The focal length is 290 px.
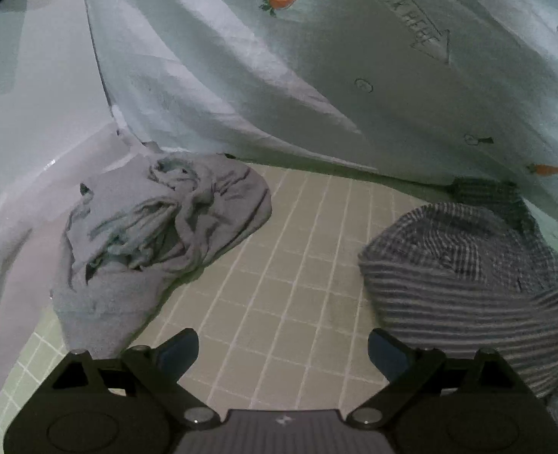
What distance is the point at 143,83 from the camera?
1.577 feet

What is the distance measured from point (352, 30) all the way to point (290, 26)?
8.8 cm

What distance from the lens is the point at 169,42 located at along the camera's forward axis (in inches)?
15.64

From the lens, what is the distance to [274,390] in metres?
0.223

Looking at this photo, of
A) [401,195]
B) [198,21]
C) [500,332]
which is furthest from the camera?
[401,195]

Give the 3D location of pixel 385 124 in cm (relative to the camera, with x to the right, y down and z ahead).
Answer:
(16.7, -16.6, 40.9)

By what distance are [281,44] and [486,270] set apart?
1.400 feet

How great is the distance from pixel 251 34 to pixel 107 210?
32.5 cm

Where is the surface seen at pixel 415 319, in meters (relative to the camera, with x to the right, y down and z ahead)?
(0.143, 0.093, 0.262)

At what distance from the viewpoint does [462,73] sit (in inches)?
10.91

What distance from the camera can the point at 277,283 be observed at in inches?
12.42

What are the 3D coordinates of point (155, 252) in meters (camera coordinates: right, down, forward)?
(-0.149, 0.028, 0.319)

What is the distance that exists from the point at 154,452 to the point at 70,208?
1.784 ft

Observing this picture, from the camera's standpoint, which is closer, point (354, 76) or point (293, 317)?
point (293, 317)

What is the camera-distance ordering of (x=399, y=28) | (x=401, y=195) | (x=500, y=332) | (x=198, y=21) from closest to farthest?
1. (x=500, y=332)
2. (x=399, y=28)
3. (x=198, y=21)
4. (x=401, y=195)

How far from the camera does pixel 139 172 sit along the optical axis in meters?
0.427

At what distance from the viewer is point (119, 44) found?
0.426 m

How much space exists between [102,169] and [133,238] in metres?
0.341

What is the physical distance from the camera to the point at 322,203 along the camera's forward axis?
43.6 cm

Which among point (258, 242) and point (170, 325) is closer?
point (170, 325)

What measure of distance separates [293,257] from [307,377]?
0.152 meters

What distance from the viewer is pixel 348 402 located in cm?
21.3

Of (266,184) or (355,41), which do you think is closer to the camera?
(355,41)
